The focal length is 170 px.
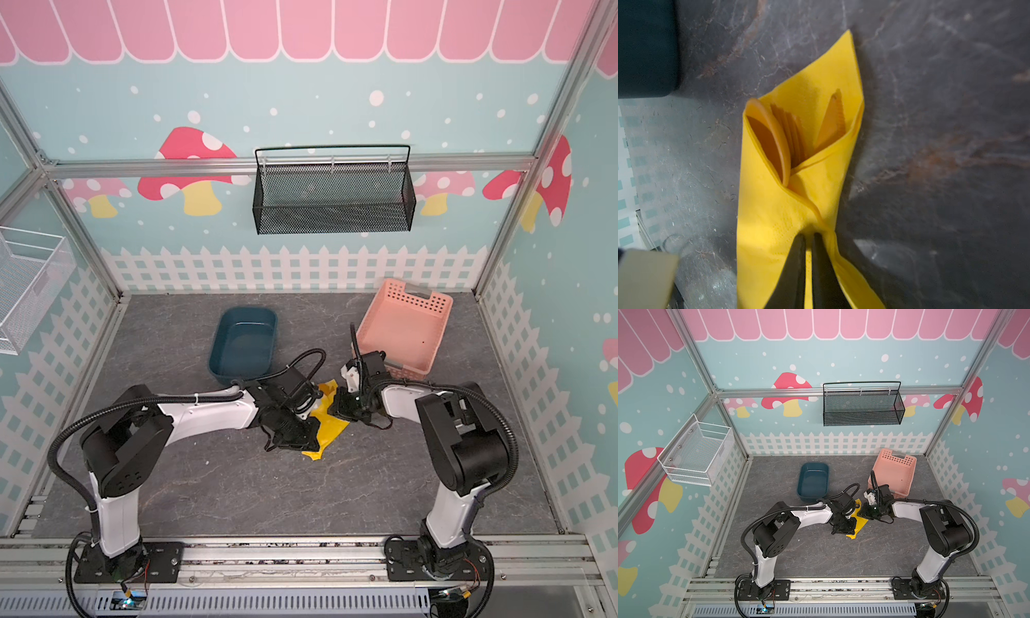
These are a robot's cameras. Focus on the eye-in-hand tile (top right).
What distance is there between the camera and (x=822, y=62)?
0.076 meters

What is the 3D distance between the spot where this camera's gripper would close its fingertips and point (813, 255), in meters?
0.018

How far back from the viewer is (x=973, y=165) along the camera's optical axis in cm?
5.9

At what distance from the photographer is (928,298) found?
2.89 inches

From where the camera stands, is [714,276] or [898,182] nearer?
[898,182]

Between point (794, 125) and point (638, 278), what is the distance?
0.086 metres

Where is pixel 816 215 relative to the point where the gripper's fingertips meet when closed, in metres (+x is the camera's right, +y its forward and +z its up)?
(0.006, -0.011, 0.019)

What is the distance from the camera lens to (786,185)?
85 mm

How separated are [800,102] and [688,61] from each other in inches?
5.66

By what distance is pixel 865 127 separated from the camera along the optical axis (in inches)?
2.91

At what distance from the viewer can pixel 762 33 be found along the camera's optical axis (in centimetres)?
9.4

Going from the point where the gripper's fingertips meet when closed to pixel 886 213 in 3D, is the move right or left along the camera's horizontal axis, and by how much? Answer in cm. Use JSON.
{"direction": "right", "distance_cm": 3.6}

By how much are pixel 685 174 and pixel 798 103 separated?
0.205m

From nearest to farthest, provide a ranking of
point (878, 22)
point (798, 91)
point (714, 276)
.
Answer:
point (878, 22), point (798, 91), point (714, 276)

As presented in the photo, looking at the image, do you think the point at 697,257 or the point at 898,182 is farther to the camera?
the point at 697,257

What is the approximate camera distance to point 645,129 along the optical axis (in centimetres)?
28.6

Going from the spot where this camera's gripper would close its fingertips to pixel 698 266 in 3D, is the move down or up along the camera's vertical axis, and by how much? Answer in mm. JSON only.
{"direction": "down", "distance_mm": 100}

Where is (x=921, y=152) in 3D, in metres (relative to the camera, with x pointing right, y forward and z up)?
(0.034, 0.065, 0.001)

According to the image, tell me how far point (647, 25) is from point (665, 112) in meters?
0.115

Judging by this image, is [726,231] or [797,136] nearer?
[797,136]

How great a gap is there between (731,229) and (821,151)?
0.448 ft

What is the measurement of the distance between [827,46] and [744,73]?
65 millimetres

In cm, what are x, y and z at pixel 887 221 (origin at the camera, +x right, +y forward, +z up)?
(2.6, 7.7, -2.6)

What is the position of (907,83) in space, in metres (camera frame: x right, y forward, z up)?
(0.029, 0.063, 0.024)

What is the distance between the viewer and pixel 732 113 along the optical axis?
4.91 inches

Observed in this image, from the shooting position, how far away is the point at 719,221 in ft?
0.558

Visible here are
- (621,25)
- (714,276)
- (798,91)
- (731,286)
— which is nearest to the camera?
(798,91)
